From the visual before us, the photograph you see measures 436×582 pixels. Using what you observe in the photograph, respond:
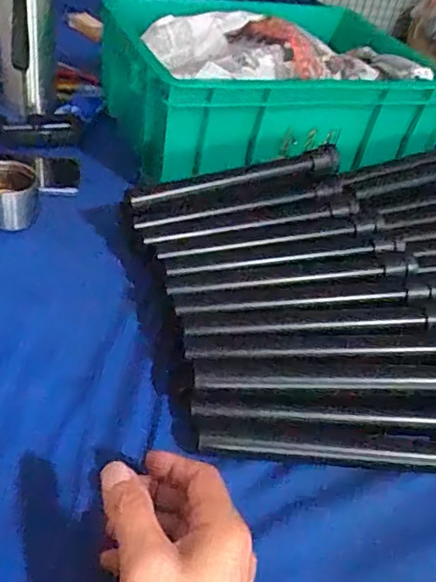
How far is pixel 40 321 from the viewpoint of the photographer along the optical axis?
0.499 m

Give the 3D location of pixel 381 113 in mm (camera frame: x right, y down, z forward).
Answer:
(196, -212, 692)

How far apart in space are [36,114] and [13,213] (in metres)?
0.242

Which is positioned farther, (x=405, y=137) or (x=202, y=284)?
(x=405, y=137)

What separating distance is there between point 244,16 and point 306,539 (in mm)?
662

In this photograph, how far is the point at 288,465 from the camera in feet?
1.343

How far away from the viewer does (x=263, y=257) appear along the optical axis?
543 millimetres

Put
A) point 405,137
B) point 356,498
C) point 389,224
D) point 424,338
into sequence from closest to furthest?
point 356,498 < point 424,338 < point 389,224 < point 405,137

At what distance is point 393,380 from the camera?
0.442 metres

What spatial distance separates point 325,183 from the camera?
0.632 metres

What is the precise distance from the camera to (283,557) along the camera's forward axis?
0.368 metres

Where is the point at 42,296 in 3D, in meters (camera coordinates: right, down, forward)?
(-0.164, 0.005, 0.522)

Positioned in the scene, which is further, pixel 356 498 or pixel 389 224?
pixel 389 224

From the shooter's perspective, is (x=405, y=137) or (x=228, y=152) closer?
(x=228, y=152)

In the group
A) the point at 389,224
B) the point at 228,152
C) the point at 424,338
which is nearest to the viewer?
the point at 424,338

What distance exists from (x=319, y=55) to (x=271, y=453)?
54.1 cm

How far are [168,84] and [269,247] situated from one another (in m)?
0.197

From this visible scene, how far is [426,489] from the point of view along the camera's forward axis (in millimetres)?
411

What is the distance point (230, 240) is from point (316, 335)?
0.461ft

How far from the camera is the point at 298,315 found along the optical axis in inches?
19.05

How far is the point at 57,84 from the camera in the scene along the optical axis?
814 mm

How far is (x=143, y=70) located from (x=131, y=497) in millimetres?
481

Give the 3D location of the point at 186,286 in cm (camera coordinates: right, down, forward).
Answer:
(-2.8, -0.4, 50.0)
